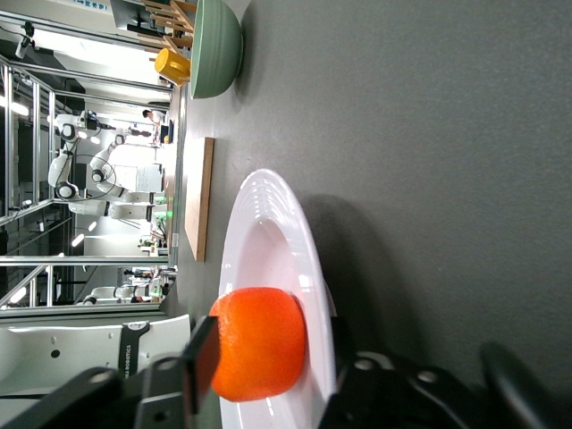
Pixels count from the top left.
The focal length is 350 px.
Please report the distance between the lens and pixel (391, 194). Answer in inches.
Approximately 6.0 inches.
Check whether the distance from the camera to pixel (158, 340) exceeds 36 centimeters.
yes
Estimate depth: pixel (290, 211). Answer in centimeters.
About 16.8 centimeters.
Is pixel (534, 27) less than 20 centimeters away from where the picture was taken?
yes
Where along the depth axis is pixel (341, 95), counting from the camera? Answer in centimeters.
It's 20.0 centimeters away.
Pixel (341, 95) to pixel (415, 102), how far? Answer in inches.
About 2.6 inches apart.
